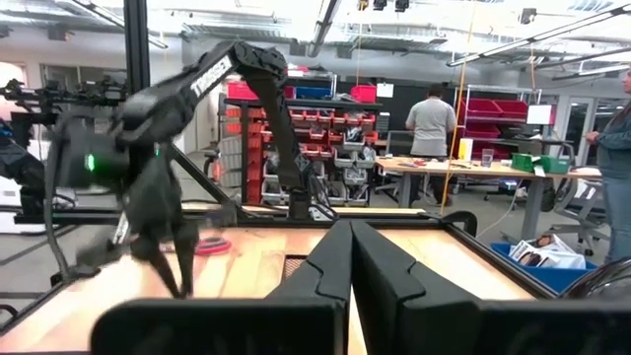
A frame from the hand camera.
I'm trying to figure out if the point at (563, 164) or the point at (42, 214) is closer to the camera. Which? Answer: The point at (42, 214).
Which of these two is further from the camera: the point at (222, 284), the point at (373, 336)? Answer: The point at (222, 284).
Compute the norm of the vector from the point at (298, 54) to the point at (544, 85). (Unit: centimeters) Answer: 393 centimeters.
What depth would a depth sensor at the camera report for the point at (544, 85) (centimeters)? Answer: 500 centimeters.
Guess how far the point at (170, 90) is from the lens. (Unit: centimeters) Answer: 43 centimeters.
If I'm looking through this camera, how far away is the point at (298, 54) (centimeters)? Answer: 490 centimeters.
